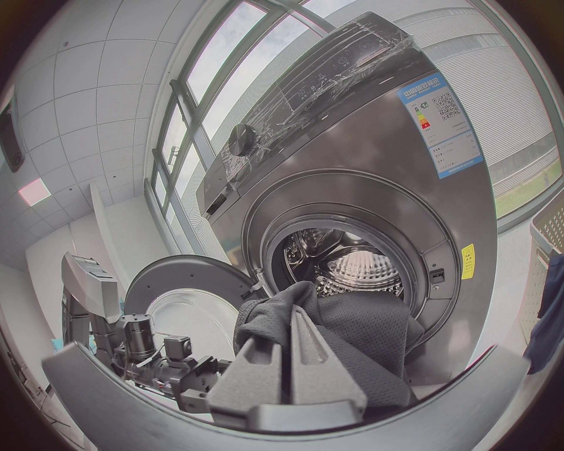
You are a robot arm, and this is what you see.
The actual distance between the spot at (234, 143) and the spot at (289, 161) is close to 0.11 m.
The nearer to the camera, of the spot at (178, 245) and the spot at (166, 149), is the spot at (166, 149).
Out of the spot at (234, 143) and the spot at (158, 235), closest to the camera is the spot at (234, 143).
From the viewpoint of this photo, the spot at (186, 97) is 1.32 m away.
From the viewpoint of this photo, the spot at (289, 161) is 0.22 m away.
Measured in 3D, the distance from the spot at (158, 235) to the spot at (316, 154) is 4.03 m.
